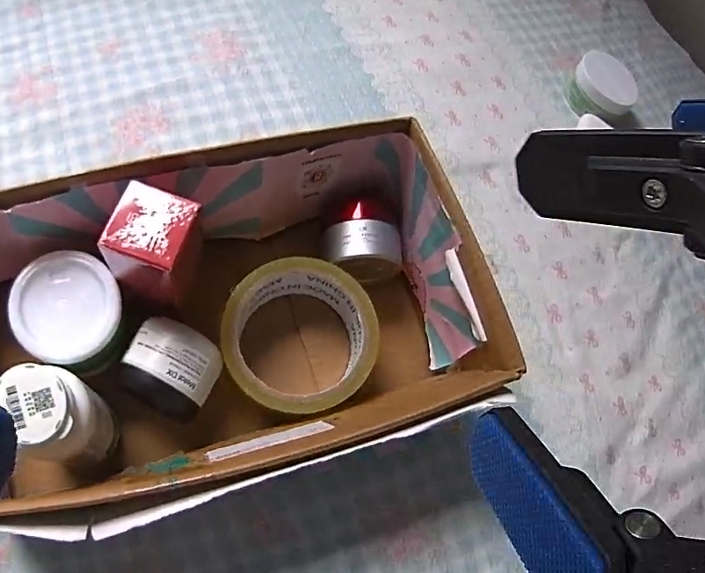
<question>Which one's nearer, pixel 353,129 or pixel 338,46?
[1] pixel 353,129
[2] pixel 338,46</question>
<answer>[1] pixel 353,129</answer>
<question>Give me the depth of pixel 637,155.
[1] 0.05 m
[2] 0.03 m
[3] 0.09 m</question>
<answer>[3] 0.09 m</answer>
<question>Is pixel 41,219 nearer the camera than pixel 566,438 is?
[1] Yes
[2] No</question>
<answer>[1] Yes</answer>
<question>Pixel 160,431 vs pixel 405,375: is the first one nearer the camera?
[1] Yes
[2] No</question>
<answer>[1] Yes</answer>
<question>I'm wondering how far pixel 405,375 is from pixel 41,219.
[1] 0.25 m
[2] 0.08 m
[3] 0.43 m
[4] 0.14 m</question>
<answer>[1] 0.25 m</answer>
